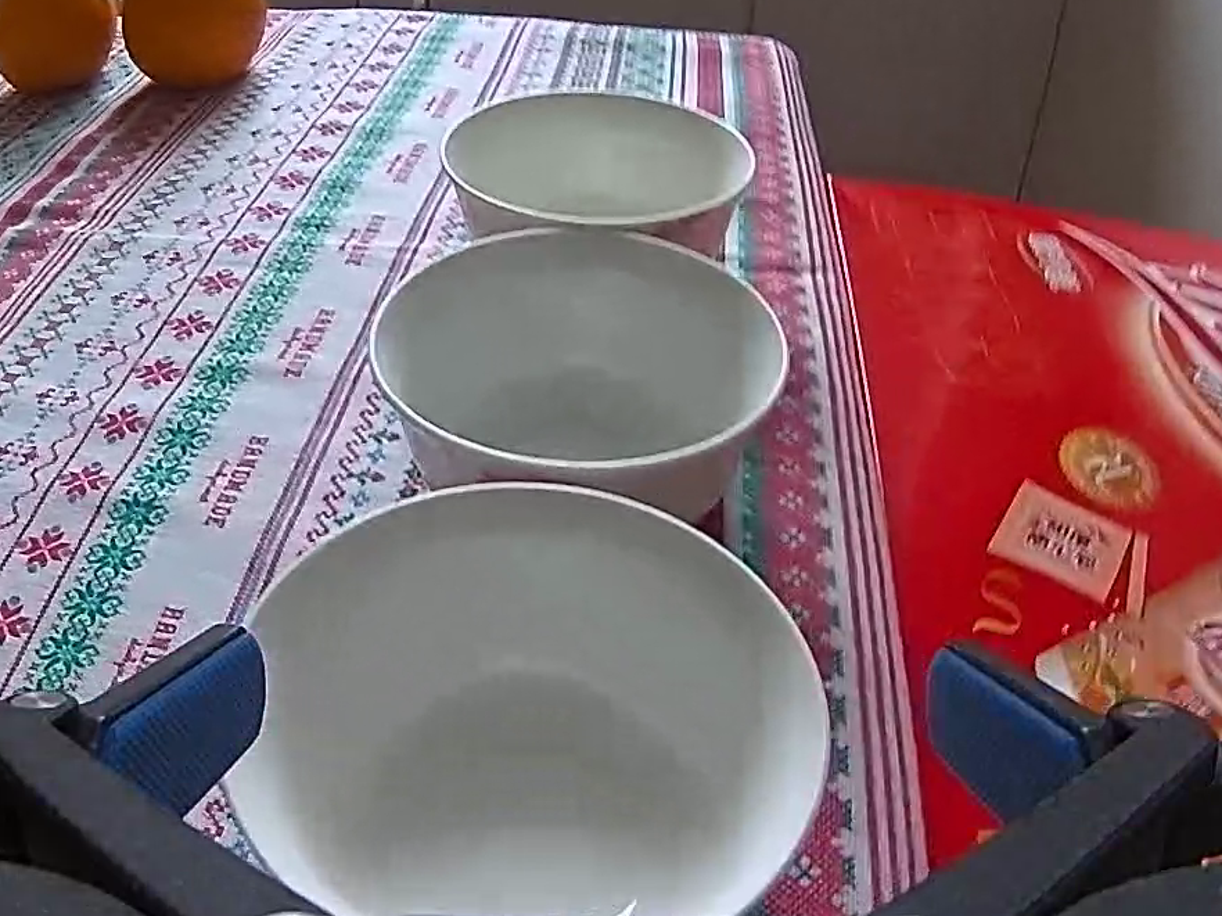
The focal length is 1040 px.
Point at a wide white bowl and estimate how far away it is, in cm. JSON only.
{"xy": [561, 356], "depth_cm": 31.2}
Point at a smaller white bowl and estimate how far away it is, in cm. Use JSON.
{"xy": [561, 155], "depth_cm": 39.5}
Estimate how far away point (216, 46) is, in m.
0.498
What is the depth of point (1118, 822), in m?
0.069
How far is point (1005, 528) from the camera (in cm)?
31.0
